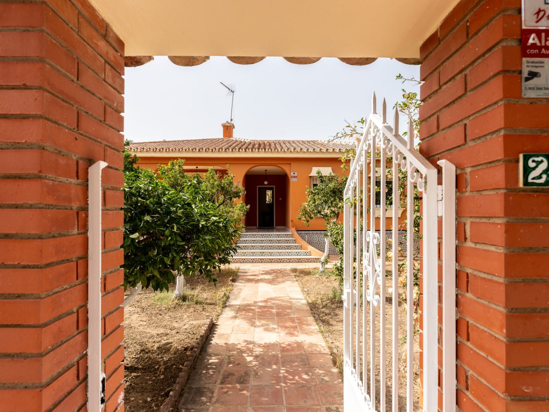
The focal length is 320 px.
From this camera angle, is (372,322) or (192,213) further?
(192,213)

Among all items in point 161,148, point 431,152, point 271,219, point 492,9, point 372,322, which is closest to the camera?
point 492,9

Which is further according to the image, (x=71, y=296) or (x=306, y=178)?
(x=306, y=178)

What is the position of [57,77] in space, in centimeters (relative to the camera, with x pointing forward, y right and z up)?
(110, -75, 44)

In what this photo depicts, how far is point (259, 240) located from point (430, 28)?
11.5 meters

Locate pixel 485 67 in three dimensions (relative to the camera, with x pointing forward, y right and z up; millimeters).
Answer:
(1096, 719, 472)

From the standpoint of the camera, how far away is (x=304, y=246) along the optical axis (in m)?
11.5

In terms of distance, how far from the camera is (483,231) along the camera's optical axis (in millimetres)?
1079

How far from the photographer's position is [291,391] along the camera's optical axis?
3141mm

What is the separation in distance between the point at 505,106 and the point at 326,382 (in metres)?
3.16

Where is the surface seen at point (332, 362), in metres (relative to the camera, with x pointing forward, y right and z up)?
(3.77, 0.68, -1.84)

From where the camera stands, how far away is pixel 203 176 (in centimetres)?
1350

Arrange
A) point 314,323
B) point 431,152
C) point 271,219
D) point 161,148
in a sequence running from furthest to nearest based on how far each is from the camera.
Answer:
1. point 271,219
2. point 161,148
3. point 314,323
4. point 431,152

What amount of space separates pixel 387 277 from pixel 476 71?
446 cm

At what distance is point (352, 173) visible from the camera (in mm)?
2294

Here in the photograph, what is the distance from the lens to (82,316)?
4.08 feet

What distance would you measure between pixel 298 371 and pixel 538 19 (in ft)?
11.6

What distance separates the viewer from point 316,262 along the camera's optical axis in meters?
10.2

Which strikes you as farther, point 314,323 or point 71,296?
point 314,323

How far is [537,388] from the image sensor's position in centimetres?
98

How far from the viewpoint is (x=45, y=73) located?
3.38 ft

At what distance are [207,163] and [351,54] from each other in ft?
41.7

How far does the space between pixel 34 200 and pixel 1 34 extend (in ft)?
1.80
